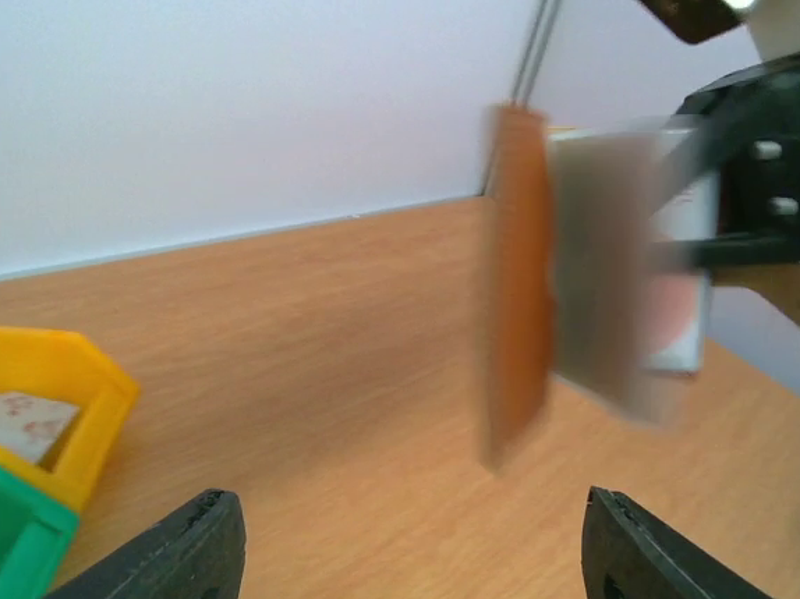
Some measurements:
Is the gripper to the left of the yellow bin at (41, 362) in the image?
nope

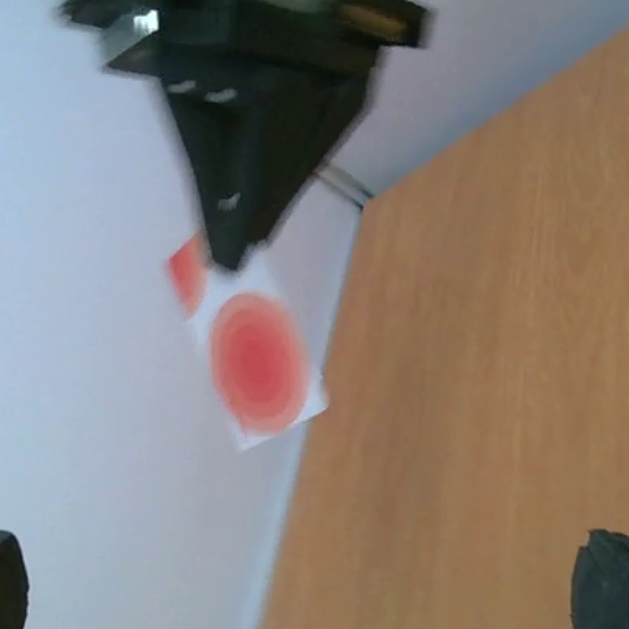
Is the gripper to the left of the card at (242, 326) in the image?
nope

